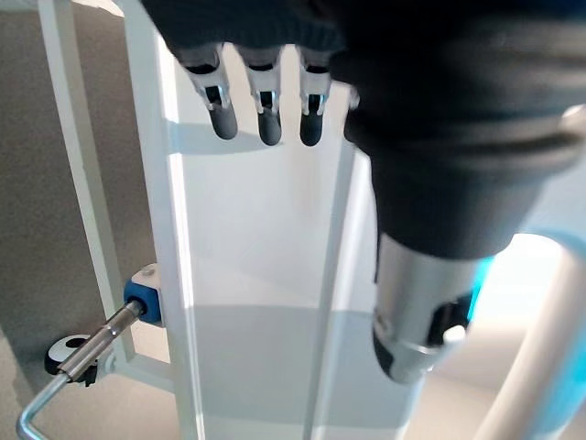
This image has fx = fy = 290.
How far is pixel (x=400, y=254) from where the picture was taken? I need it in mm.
About 65 mm from the camera.
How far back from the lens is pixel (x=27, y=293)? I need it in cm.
47.8 cm, roughly.
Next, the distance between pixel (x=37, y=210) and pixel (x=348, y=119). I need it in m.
Roughly 0.611 m.
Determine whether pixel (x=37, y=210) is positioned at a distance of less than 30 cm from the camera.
No.
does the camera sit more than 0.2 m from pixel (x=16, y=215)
Yes.
